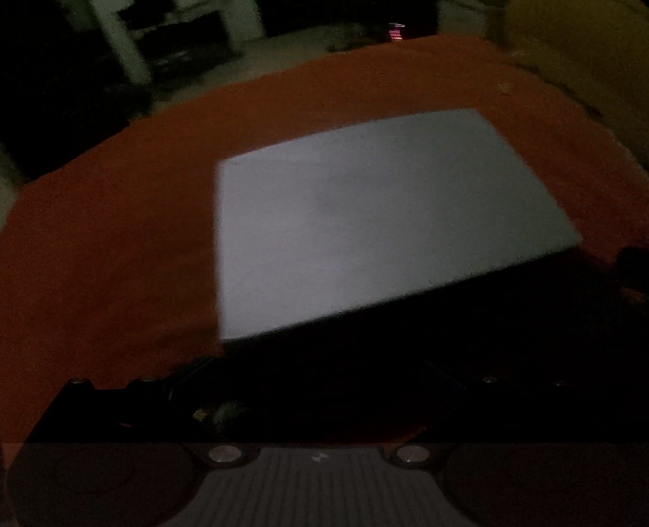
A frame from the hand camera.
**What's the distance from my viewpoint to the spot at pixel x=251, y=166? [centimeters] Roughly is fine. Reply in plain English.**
The estimated depth of the spot at pixel x=251, y=166 from the camera is 36 cm.

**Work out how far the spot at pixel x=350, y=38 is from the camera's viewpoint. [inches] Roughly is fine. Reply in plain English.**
The range from the camera to the spot at pixel x=350, y=38 is 76 in.

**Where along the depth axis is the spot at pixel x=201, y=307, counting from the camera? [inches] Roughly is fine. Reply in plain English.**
The camera sees the spot at pixel x=201, y=307 at a depth of 17 in.

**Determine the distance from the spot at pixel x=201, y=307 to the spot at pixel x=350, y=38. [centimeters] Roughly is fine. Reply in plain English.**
Straight-line distance, the spot at pixel x=201, y=307 to the spot at pixel x=350, y=38: 232 cm.

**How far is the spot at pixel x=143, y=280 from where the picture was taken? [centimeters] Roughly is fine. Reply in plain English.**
The camera is separated from the spot at pixel x=143, y=280 by 47 cm.

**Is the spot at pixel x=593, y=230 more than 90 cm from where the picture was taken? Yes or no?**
no

